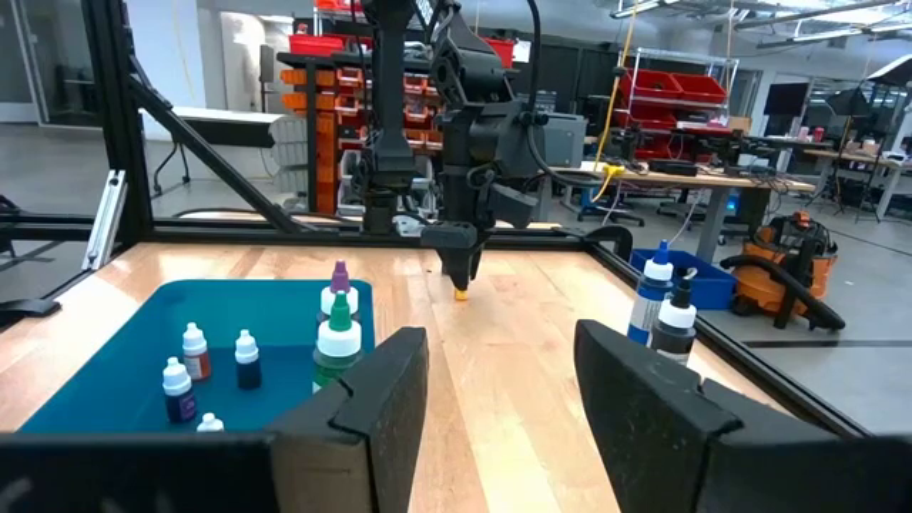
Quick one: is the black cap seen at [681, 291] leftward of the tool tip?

No

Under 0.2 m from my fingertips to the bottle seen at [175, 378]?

No

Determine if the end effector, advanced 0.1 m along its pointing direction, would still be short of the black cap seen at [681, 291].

Yes

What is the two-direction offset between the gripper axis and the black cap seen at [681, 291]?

Right by 0.177 m; down by 0.104 m

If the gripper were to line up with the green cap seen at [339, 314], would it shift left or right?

Left

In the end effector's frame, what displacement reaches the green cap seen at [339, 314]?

Left by 0.086 m; down by 0.081 m; forward by 0.168 m

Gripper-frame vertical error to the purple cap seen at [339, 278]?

Down by 0.079 m

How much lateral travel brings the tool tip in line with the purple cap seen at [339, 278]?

Left by 0.098 m

